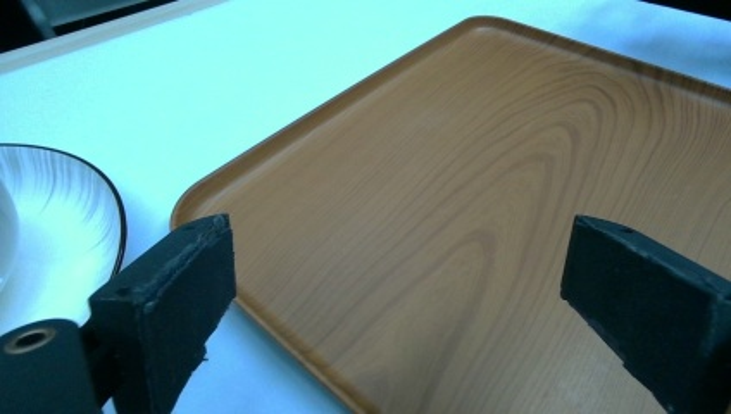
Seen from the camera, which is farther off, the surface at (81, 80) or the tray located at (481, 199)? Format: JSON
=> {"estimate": "surface at (81, 80)"}
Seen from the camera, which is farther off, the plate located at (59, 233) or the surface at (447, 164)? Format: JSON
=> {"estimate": "surface at (447, 164)"}
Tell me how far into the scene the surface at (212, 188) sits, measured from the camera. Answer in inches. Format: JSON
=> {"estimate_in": 8.7}
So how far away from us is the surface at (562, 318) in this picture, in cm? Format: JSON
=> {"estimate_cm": 17.8}
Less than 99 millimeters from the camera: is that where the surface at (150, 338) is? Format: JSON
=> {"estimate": true}
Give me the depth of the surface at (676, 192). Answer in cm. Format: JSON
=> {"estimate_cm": 23.9}
